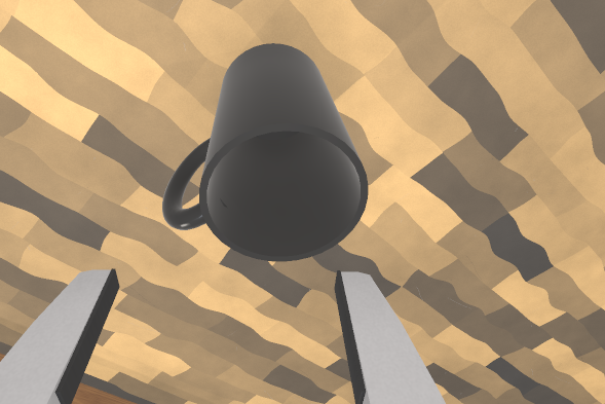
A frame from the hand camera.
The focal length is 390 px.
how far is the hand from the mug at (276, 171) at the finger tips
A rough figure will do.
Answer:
About 12 cm.
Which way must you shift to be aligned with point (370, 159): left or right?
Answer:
Right for point (370, 159).
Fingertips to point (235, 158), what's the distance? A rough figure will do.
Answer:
Looks like 11 cm.
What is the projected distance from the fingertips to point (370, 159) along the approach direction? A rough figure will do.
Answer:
Point (370, 159): 15 cm.
